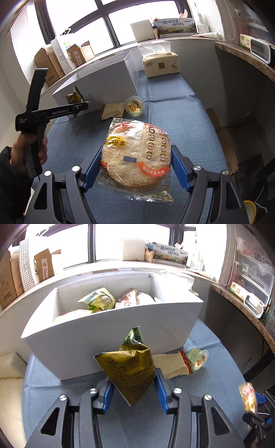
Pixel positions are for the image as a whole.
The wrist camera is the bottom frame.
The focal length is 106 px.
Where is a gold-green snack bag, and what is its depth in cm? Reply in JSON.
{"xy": [130, 370], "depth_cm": 9.0}
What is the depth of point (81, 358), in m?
0.140
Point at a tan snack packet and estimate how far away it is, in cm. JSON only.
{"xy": [173, 365], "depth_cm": 18.7}
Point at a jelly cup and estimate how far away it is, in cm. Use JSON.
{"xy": [197, 358], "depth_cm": 18.4}
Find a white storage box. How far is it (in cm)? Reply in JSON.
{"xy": [106, 334], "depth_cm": 12.7}
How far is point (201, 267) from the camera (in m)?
0.474
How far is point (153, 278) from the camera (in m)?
0.273
